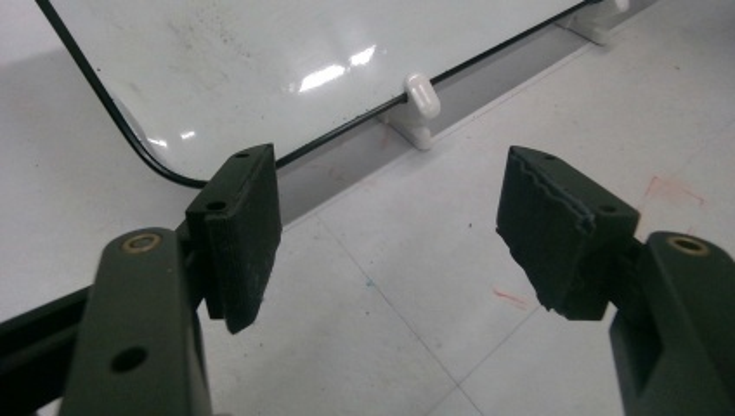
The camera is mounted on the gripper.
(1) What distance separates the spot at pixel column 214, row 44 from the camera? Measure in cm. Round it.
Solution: ~14 centimeters.
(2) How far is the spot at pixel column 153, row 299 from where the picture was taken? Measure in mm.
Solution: ~61 millimeters.
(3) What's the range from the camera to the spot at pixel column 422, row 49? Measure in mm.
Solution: ~178 millimeters.
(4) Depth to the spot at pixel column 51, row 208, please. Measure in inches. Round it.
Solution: ~7 inches.
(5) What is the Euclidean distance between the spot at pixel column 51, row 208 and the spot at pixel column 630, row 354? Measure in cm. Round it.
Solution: ~22 centimeters.
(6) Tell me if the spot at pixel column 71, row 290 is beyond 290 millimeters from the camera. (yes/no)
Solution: No.
